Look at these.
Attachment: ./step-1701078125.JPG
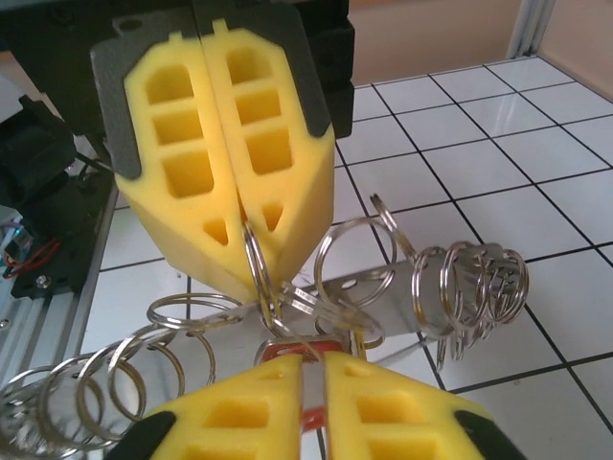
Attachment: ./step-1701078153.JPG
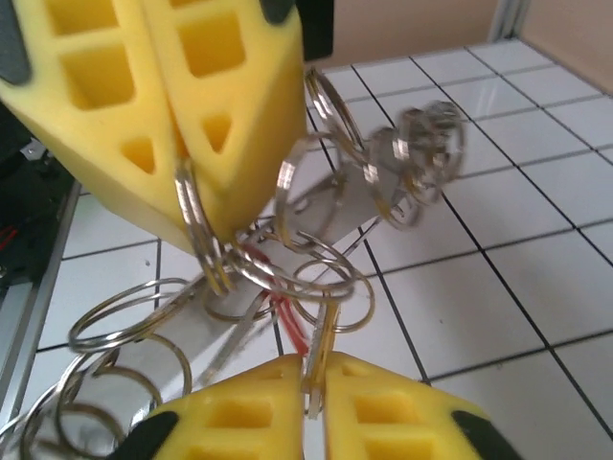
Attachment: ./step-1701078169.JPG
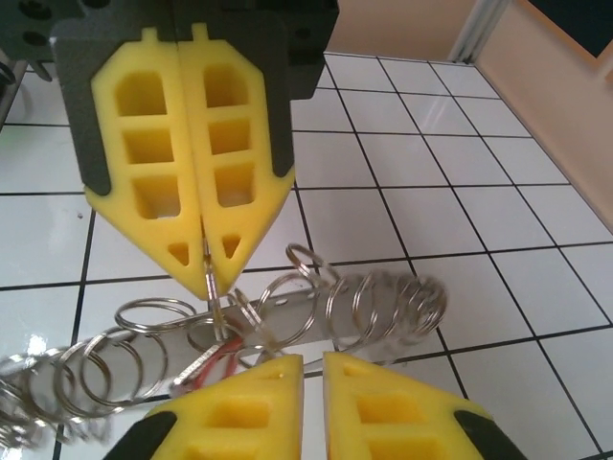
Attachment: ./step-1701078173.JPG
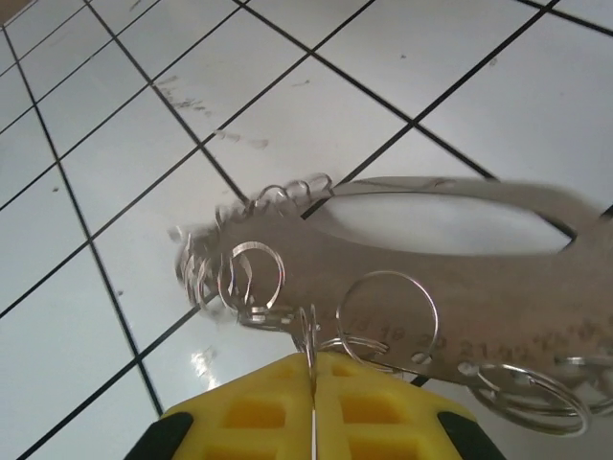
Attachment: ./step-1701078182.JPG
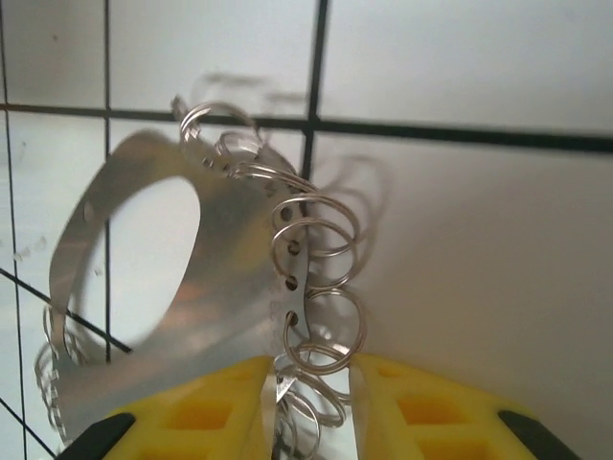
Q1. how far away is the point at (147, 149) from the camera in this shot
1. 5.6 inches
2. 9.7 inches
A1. 1. 5.6 inches

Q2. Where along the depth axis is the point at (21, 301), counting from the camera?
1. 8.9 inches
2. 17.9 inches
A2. 1. 8.9 inches

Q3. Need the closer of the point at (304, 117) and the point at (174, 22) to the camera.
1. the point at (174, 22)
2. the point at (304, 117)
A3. 2. the point at (304, 117)

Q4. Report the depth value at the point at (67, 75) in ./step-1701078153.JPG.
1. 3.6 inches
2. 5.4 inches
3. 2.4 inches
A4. 3. 2.4 inches

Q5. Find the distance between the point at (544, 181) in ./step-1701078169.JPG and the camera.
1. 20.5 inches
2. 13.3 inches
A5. 1. 20.5 inches

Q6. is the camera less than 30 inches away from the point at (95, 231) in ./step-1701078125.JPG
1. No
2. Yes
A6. 2. Yes

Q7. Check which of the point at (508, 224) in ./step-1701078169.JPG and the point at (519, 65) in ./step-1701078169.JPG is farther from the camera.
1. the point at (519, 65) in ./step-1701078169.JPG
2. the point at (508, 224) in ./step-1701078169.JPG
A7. 1. the point at (519, 65) in ./step-1701078169.JPG

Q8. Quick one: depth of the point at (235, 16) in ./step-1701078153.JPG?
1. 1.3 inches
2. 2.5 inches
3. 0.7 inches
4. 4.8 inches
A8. 2. 2.5 inches

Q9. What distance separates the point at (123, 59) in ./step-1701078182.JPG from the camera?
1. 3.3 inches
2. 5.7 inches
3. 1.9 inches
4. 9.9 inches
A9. 2. 5.7 inches

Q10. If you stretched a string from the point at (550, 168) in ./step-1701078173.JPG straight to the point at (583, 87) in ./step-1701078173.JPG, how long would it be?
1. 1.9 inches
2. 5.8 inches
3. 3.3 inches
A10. 1. 1.9 inches

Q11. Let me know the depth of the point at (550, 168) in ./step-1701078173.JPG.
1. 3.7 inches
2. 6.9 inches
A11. 2. 6.9 inches

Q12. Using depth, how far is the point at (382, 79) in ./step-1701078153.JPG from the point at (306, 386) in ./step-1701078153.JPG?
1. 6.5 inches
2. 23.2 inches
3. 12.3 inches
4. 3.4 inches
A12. 2. 23.2 inches

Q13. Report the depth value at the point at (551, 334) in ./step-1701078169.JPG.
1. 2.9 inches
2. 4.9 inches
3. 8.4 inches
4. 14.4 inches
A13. 4. 14.4 inches

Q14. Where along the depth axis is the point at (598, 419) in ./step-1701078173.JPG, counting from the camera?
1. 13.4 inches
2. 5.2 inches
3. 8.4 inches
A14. 2. 5.2 inches

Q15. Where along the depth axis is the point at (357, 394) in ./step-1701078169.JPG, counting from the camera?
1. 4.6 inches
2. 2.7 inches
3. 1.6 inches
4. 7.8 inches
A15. 2. 2.7 inches

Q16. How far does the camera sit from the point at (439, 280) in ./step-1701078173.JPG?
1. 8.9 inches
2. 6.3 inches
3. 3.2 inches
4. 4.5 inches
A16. 2. 6.3 inches

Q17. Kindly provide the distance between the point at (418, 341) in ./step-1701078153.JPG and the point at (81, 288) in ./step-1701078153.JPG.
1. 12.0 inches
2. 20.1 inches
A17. 1. 12.0 inches

